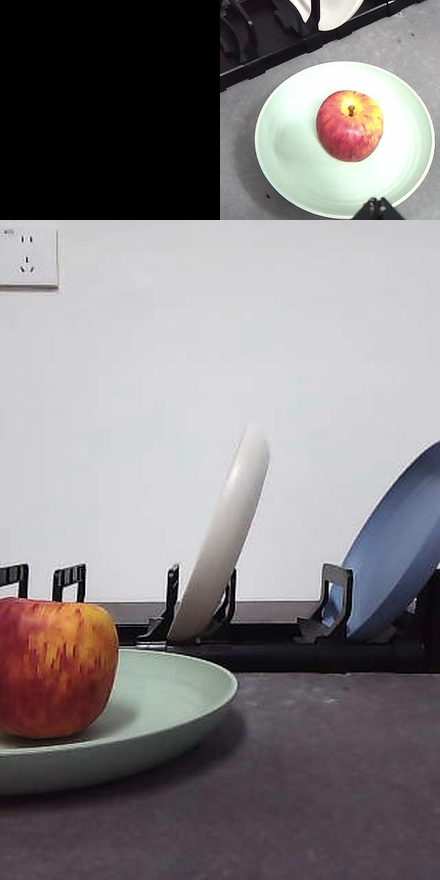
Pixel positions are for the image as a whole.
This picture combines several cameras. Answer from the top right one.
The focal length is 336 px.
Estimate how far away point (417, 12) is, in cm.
50.5
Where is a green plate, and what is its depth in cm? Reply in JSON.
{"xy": [291, 149], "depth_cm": 38.5}
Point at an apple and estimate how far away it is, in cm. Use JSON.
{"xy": [350, 125], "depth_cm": 33.4}
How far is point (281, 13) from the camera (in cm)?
46.2
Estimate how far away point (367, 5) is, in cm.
47.7
